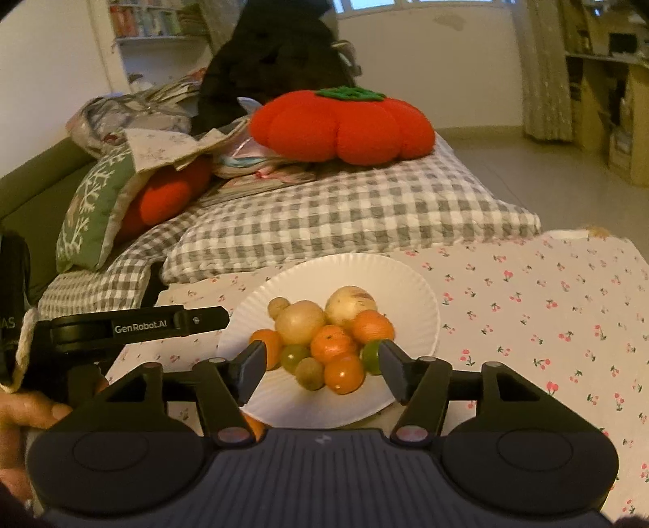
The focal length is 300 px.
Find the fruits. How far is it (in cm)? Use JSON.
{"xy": [325, 341], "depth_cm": 25.2}
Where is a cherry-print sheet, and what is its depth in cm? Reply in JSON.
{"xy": [527, 317], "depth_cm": 25.5}
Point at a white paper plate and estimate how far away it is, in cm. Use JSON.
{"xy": [406, 284], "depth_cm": 28.6}
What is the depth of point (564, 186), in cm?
110.8
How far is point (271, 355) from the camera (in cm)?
25.9
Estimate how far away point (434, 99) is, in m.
1.79
